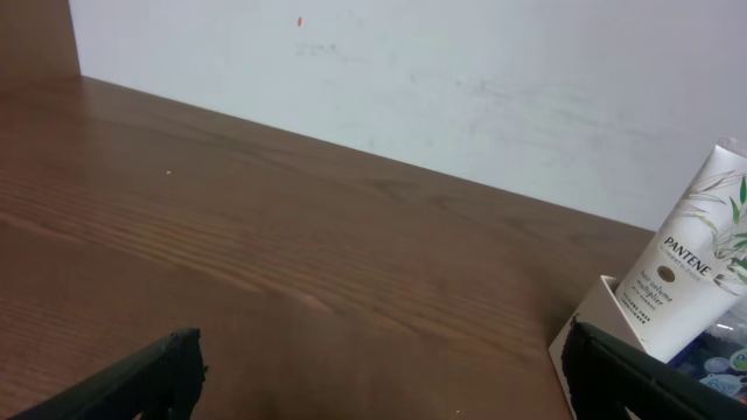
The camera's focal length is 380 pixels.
The Pantene tube seen at (683,285) sits 23.0cm from the gripper's fingertips.
